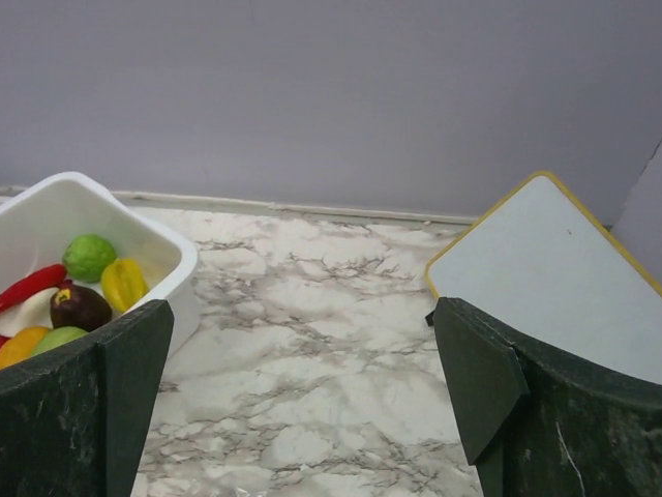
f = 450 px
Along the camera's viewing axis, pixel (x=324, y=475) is 19.5 inches out.
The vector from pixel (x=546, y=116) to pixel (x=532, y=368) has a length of 23.6 inches.
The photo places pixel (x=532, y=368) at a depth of 3.4 inches.
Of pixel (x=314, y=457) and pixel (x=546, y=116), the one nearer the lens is pixel (x=314, y=457).
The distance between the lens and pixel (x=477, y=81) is 22.7 inches.
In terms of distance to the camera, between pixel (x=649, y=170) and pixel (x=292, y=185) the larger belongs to pixel (x=292, y=185).
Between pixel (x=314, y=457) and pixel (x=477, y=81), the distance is 19.8 inches.
